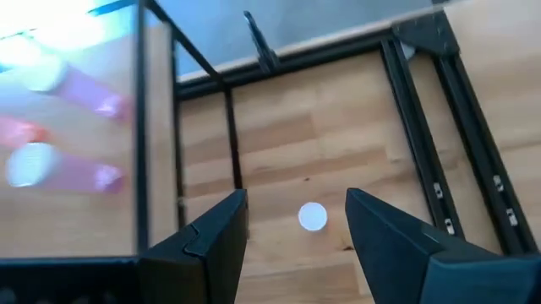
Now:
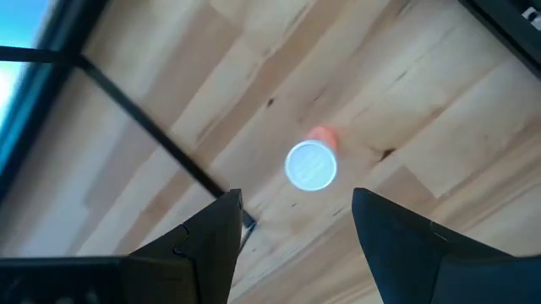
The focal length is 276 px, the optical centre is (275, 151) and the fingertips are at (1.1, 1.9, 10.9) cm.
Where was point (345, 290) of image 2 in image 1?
out of view
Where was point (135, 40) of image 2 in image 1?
[262, 103]
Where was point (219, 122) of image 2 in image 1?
[272, 169]
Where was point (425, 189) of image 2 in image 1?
[357, 284]
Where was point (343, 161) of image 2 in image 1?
[322, 237]
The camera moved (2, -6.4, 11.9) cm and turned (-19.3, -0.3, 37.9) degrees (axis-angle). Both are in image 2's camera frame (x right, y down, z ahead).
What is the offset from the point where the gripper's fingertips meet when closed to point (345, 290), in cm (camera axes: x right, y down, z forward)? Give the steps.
Match in image 1: out of view, so can't triangulate
Depth: about 22.6 cm
Right of the camera = (x - centre x) * depth / focal length = (345 - 275) * 22.6 / 276 = 5.7 cm
Down from the camera = (y - centre y) * depth / focal length = (290 - 151) * 22.6 / 276 = 11.4 cm
From the fingertips = (right, down, depth) - fingertips = (5.7, 11.4, 22.6) - (1.1, 1.9, 10.9) = (4.6, 9.5, 11.7) cm
Between the fingers? no
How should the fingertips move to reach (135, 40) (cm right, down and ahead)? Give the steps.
Match in image 1: (262, 103)
Lens distortion: small
With the camera's turn undone = (262, 103) rotated by (19.3, 0.3, -37.9) degrees = (200, 26)
Disparity in x = 200 - 135 = 65 px
Pixels from centre = 200 - 275 = -75 px
Depth = (focal length * move right - pixels from centre * move ahead) / disparity = (276 * 2 - (-75) * 11.9) / 65 = (552 - (-892.5)) / 65 = 1444.5 / 65 = 22.2 cm
Right of the camera: about -11.5 cm
Down from the camera: about -9.1 cm
From the fingertips = (right, down, depth) - fingertips = (-11.5, -9.1, 22.2) - (1.1, 1.9, 10.9) = (-12.6, -11.0, 11.3) cm
Between the fingers? no
